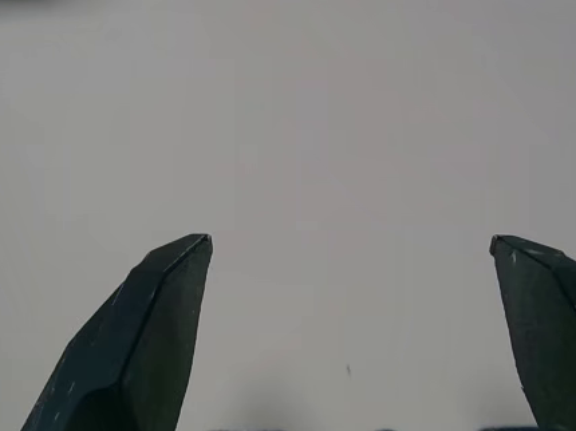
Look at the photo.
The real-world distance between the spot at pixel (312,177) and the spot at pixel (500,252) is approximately 5.1 inches.
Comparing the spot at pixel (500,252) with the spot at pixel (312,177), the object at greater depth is the spot at pixel (312,177).
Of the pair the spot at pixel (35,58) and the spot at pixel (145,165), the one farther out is the spot at pixel (35,58).
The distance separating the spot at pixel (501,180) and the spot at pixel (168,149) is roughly 6.4 inches.
